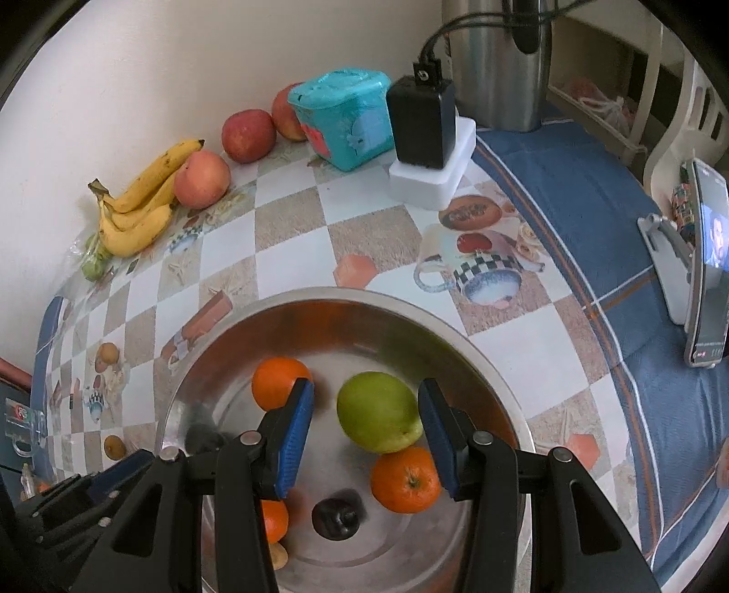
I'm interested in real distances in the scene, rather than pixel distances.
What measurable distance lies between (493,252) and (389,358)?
107 mm

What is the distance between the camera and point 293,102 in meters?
0.195

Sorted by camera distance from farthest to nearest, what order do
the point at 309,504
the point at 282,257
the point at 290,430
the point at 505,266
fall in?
1. the point at 282,257
2. the point at 505,266
3. the point at 309,504
4. the point at 290,430

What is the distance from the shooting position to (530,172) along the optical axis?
0.679ft

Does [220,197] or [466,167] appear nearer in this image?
[466,167]

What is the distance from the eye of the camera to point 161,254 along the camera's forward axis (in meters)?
0.270

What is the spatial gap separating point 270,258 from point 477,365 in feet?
0.584

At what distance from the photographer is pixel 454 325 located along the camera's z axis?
16.8cm

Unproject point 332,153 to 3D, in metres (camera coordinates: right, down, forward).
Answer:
(-0.029, -0.151, 0.232)

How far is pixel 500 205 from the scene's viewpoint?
0.648ft

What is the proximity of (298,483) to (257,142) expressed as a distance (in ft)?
1.150

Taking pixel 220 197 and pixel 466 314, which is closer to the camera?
pixel 466 314

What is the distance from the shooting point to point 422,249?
0.195 meters

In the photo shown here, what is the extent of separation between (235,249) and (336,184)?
4.45 inches

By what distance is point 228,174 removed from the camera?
27.1 cm

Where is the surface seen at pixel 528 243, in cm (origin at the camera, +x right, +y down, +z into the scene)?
(12.4, -5.3, 17.9)

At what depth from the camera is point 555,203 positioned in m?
0.188

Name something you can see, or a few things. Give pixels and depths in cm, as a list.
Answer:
- steel bowl [483, 361]: 12.5 cm
- green apple [378, 411]: 10.9 cm
- dark plum [337, 518]: 11.8 cm
- orange [406, 479]: 11.4 cm
